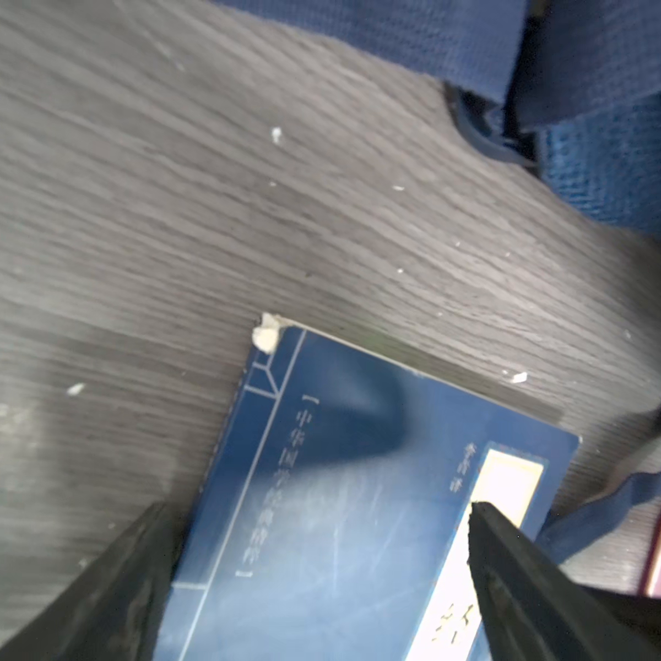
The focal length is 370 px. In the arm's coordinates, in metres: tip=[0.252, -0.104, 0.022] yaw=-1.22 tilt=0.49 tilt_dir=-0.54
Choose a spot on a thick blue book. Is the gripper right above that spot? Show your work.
Thick blue book: pixel (324, 568)
Going straight down, the gripper lands at: (299, 506)
Gap right in the picture ≈ 0.008 m
Gap up in the picture ≈ -0.021 m
Picture right, in the arm's axes = (cos(yaw), sin(yaw)) = (cos(-1.22), sin(-1.22)) = (0.344, -0.939)
Picture up, in the arm's axes = (-sin(yaw), cos(yaw)) = (0.939, 0.344)
Move = gap right * picture right + gap up * picture up = 0.008 * (0.344, -0.939) + (-0.021) * (0.939, 0.344) = (-0.017, -0.015) m
New position = tip + move = (0.252, -0.104) + (-0.017, -0.015) = (0.235, -0.119) m
Length of the move = sqrt((-0.017)^2 + (-0.015)^2) = 0.023 m
Lined up (within 0.02 m)? 0.023 >= 0.02, so no
